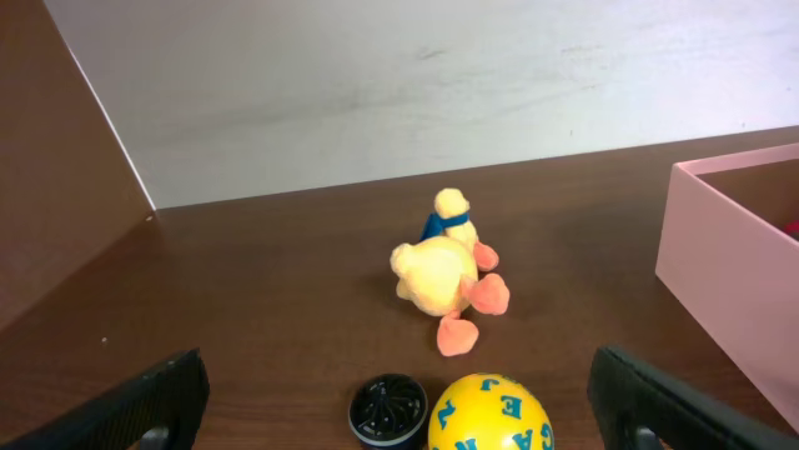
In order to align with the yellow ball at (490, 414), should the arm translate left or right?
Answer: Going by the photo, right.
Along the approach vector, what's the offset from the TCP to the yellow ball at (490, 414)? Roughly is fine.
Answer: Looks like 3 inches.
